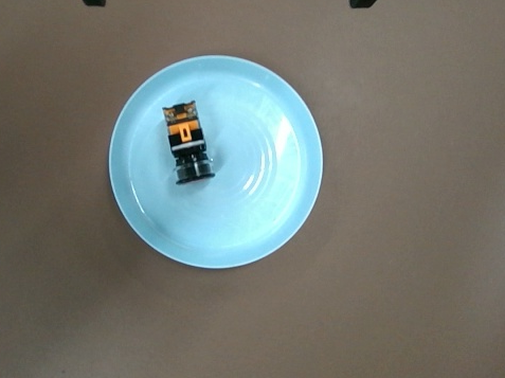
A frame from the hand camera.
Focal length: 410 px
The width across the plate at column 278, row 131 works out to 18.7cm.
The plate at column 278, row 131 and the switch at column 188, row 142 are 8.4cm apart.
